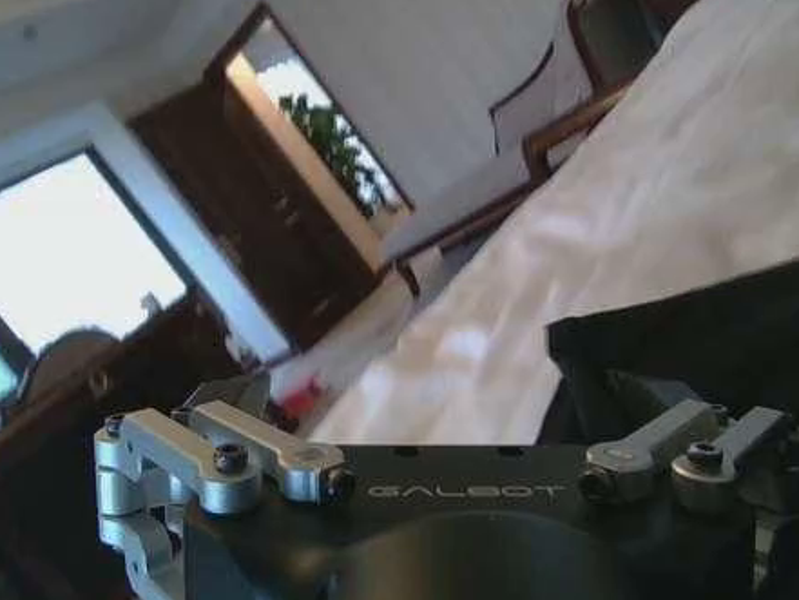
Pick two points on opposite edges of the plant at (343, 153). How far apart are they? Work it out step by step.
Real size ≈ 95.0 cm
Edge pixels: (299, 97), (379, 200)
Size in the image = √((379 - 299)² + (200 - 97)²) = 130 px
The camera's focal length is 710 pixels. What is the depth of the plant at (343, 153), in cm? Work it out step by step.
Distance from the camera = focal length × real size / size in the image = 710 × 95.0 / 130 = 518.8 cm
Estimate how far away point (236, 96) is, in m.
5.28
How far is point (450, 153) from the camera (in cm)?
443.6
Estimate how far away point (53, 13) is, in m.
3.75
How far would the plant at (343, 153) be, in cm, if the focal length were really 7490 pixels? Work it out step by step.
Distance from the camera = focal length × real size / size in the image = 7490 × 95.0 / 130 = 5473.5 cm
